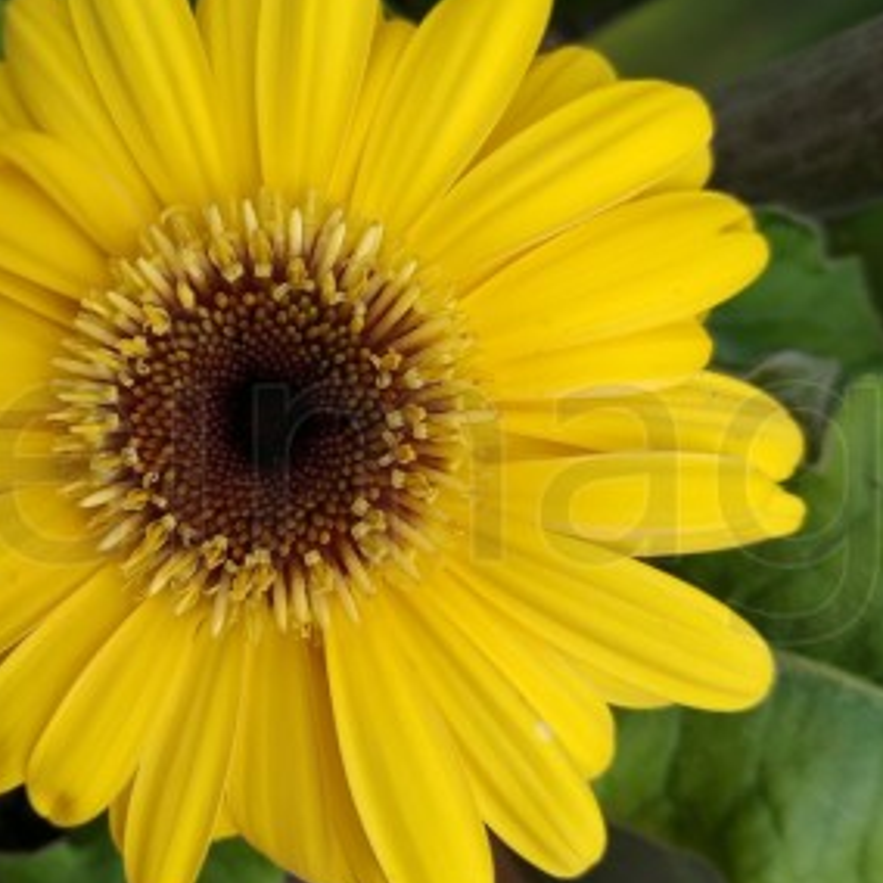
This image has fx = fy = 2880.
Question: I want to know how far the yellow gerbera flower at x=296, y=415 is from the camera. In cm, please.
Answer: 28.7 cm

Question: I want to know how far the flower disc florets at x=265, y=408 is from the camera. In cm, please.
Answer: 28.8 cm

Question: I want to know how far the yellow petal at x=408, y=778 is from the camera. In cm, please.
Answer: 26.5 cm

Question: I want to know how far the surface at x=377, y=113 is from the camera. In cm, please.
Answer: 26.7 cm

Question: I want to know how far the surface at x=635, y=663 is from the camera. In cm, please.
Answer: 26.6 cm

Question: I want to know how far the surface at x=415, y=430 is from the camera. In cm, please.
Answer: 27.9 cm

